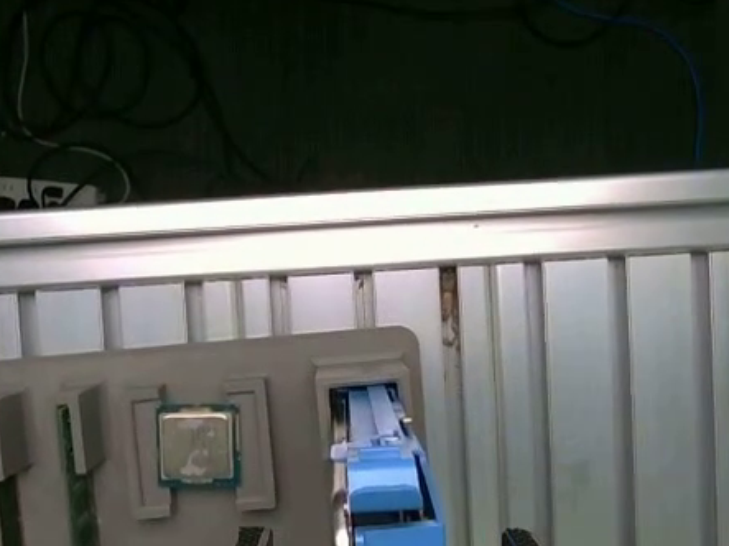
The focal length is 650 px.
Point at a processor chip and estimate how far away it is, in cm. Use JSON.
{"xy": [196, 446], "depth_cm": 28.7}
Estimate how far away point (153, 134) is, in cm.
113.6
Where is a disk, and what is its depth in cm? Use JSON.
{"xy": [397, 527], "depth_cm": 14.9}
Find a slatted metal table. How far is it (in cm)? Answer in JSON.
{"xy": [644, 390], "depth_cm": 30.9}
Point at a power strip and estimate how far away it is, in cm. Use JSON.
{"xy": [22, 193], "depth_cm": 112.3}
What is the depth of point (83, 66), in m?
1.134
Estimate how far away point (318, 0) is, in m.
1.124
